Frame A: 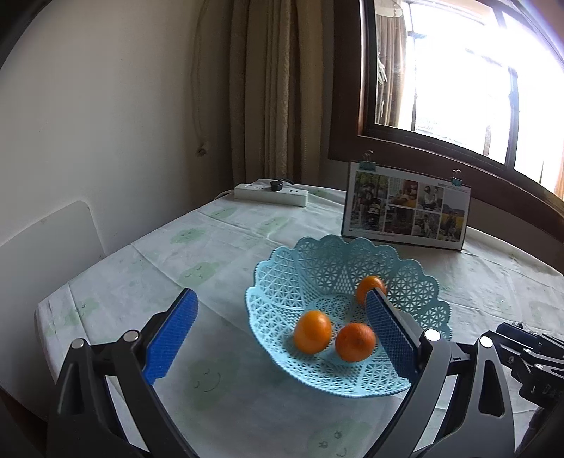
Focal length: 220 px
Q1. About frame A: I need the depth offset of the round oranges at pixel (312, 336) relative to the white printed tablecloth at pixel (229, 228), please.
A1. -0.233 m.

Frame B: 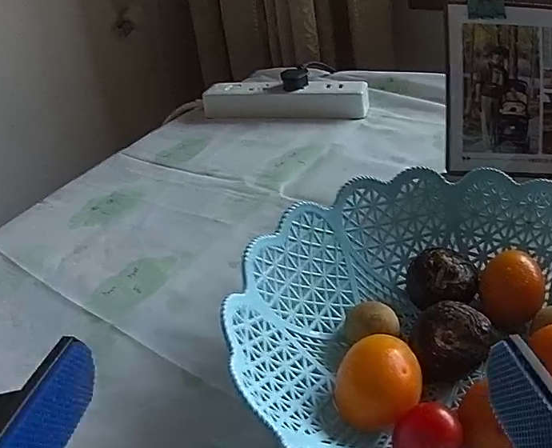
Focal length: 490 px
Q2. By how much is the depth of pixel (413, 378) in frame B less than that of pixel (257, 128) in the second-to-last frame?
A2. 0.579 m.

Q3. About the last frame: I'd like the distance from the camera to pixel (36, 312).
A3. 0.299 m.

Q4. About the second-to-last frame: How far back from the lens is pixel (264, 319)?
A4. 0.197 m.

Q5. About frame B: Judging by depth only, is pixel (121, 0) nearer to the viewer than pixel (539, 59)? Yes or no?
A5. No.

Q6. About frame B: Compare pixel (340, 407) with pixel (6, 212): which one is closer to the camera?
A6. Pixel (340, 407).

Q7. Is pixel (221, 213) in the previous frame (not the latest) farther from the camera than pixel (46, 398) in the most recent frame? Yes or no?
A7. Yes.

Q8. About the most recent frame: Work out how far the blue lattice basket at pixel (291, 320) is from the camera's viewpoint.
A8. 0.238 m.

